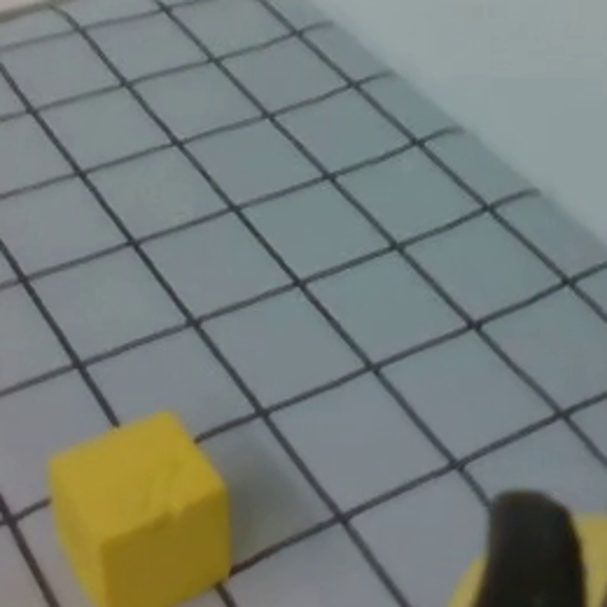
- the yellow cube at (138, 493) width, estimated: 1.8in
